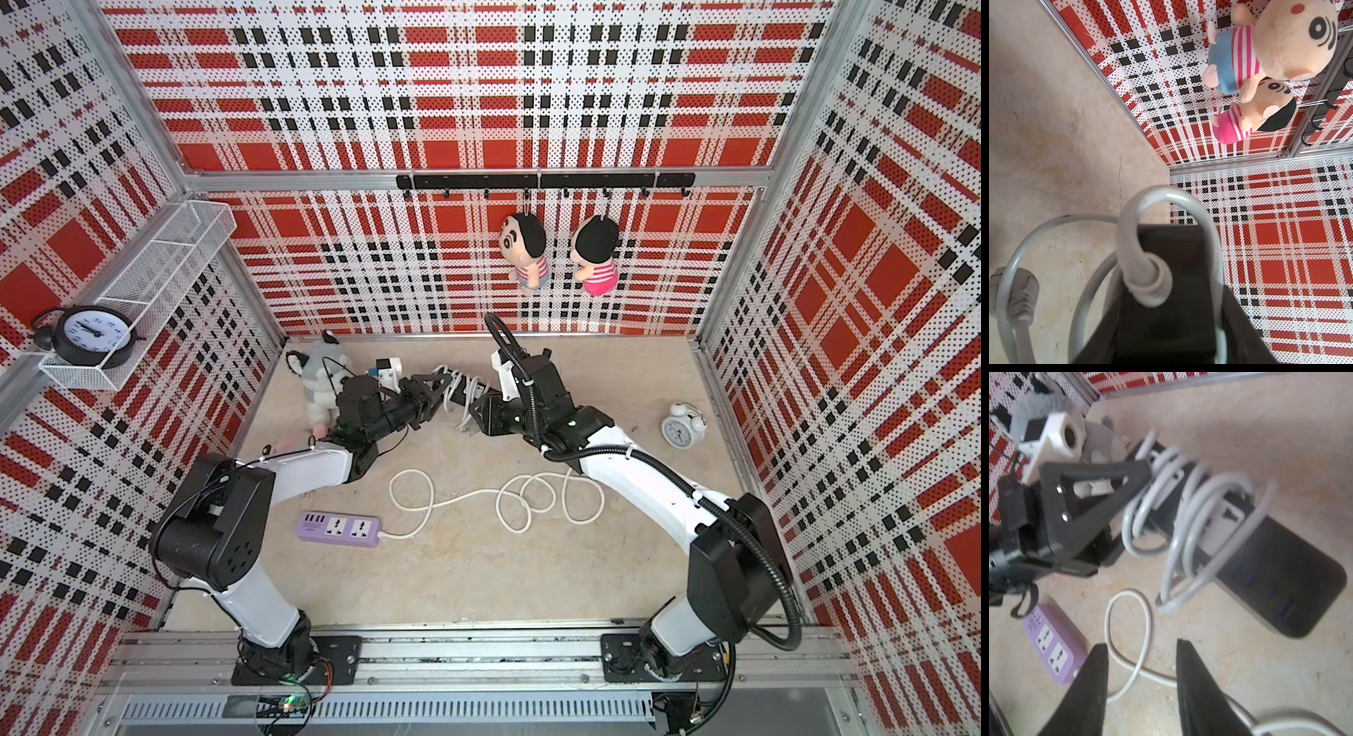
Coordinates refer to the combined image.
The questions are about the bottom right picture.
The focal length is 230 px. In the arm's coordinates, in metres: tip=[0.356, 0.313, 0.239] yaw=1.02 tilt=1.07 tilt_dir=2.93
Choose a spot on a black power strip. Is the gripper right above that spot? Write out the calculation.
Black power strip: at (1279, 572)
Spot straight below the gripper: (1242, 668)
Offset right in the picture: about 0.059 m
Offset up in the picture: about 0.043 m
Picture right, in the arm's axes = (cos(yaw), sin(yaw)) = (cos(1.02), sin(1.02)) = (0.523, 0.852)
Picture up, in the arm's axes = (-sin(yaw), cos(yaw)) = (-0.852, 0.523)
Move = offset right * picture right + offset up * picture up = 0.059 * (0.523, 0.852) + 0.043 * (-0.852, 0.523) = (-0.006, 0.073) m
Target = tip + move = (0.356, 0.313) + (-0.006, 0.073) = (0.350, 0.386) m
Distance to move = sqrt((-0.006)^2 + 0.073^2) = 0.073 m
Lined up (within 0.02 m)? 0.073 >= 0.02, so no
